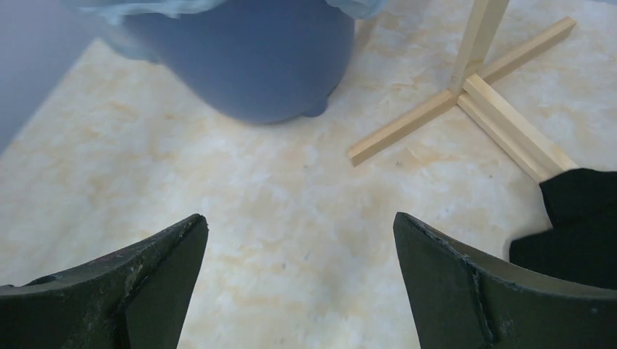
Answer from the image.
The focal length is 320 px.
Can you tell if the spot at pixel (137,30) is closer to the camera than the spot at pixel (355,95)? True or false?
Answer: True.
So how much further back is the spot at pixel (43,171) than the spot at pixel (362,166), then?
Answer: 105 mm.
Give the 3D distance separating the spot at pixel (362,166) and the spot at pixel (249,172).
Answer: 130 mm.
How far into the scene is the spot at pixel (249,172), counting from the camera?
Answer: 366 mm.
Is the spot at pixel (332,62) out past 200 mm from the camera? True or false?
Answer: True.
